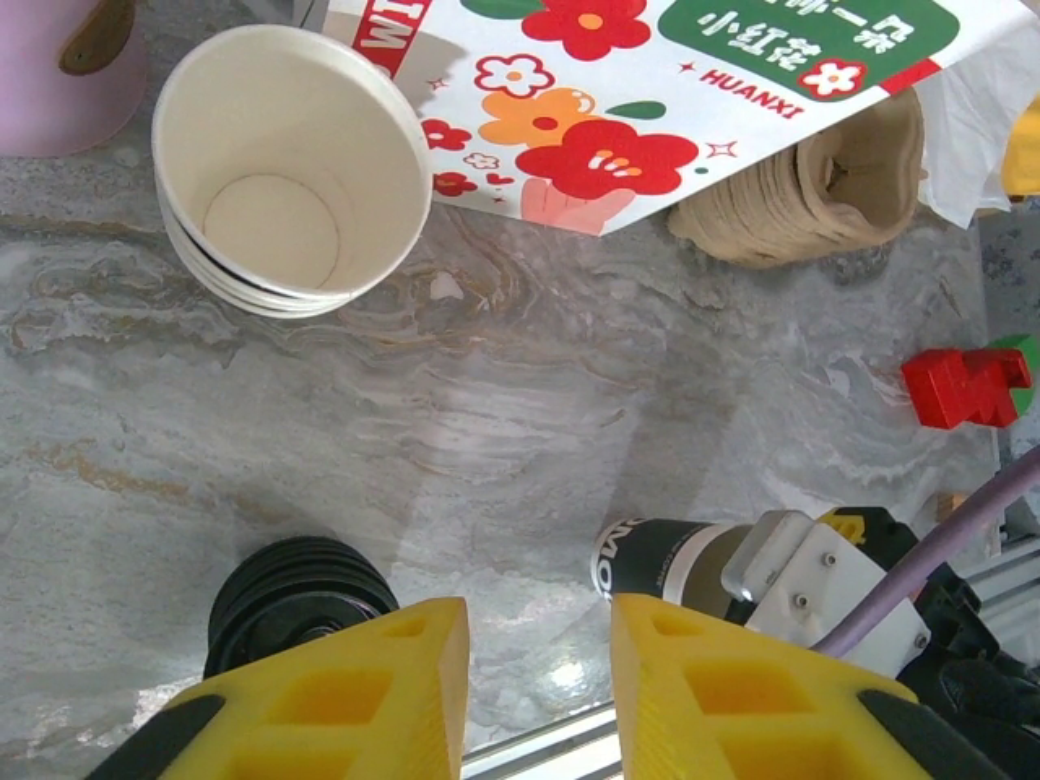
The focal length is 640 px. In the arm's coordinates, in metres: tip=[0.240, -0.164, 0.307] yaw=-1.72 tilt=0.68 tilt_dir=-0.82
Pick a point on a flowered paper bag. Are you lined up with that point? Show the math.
Flowered paper bag: pixel (579, 114)
Going straight down, the gripper lands at: (299, 487)
Offset right in the picture ≈ 0.100 m
Offset up in the picture ≈ 0.174 m
Picture right, in the arm's axes = (cos(yaw), sin(yaw)) = (cos(-1.72), sin(-1.72)) = (-0.149, -0.989)
Picture up, in the arm's axes = (-sin(yaw), cos(yaw)) = (0.989, -0.149)
Move = offset right × picture right + offset up × picture up = 0.100 × (-0.149, -0.989) + 0.174 × (0.989, -0.149) = (0.157, -0.125) m
Target = tip + move = (0.240, -0.164) + (0.157, -0.125) = (0.397, -0.289) m
Length of the move = √(0.157² + (-0.125)²) = 0.201 m
Lined up (within 0.02 m)? 0.201 ≥ 0.02, so no
